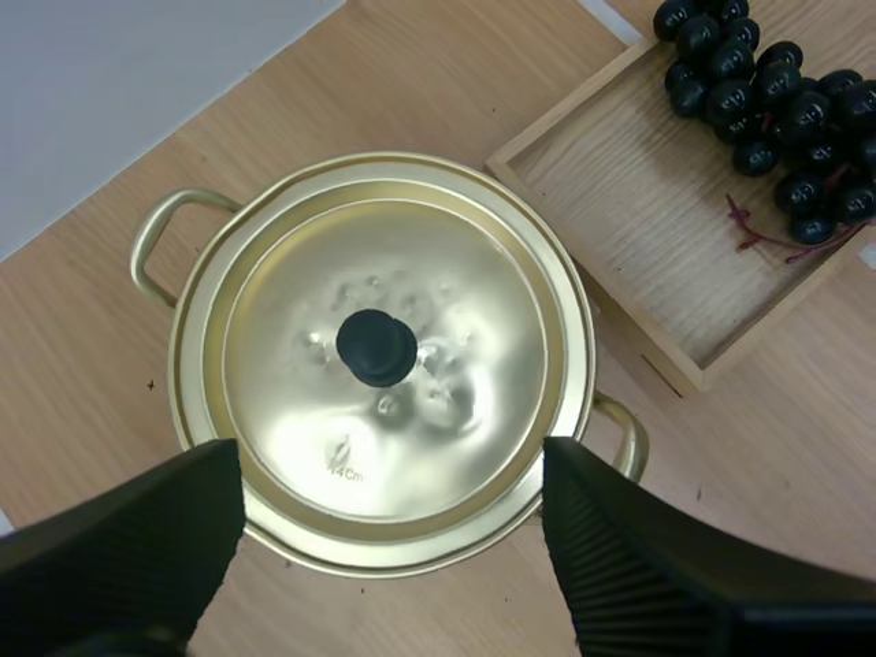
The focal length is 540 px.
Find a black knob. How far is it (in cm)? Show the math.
Pixel: (375, 342)
Endpoints: (351, 371), (400, 322)
Span in the image = √((400 − 351)² + (371 − 322)²) = 69 px
Actual span ≈ 2.5 cm
Distance = focal length × actual span / span in the image = 540 × 2.5 / 69 = 19.6 cm
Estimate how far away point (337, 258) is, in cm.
22.5
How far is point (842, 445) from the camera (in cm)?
27.0
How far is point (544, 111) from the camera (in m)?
0.313
